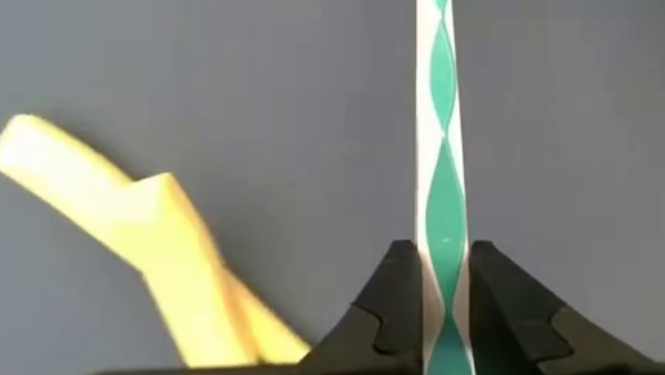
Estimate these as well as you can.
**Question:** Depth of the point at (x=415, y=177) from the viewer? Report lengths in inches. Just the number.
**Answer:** 5.5

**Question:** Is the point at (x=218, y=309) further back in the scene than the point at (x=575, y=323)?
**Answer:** yes

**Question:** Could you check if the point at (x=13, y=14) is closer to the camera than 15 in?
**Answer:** yes

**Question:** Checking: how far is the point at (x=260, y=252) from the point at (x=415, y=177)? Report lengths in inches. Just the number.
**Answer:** 2.0

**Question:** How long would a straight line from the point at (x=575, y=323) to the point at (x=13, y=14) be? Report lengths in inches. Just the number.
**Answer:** 6.9

